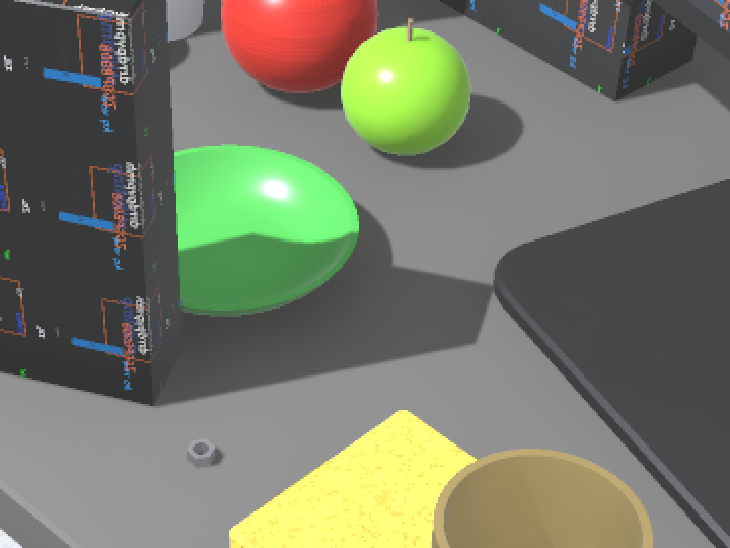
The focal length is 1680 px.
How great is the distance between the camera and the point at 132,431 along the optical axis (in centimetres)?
64.6

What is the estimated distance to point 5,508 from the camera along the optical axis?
0.629 metres

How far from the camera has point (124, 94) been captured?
22.16 inches

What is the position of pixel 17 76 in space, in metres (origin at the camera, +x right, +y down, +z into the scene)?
(-0.119, -0.068, 0.570)

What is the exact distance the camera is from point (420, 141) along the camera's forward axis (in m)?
0.767

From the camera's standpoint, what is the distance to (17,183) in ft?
1.972

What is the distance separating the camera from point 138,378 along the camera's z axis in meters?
0.648

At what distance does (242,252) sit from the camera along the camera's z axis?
2.381 ft

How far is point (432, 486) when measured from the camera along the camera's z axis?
1.886 feet

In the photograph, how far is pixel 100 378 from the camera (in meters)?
0.654
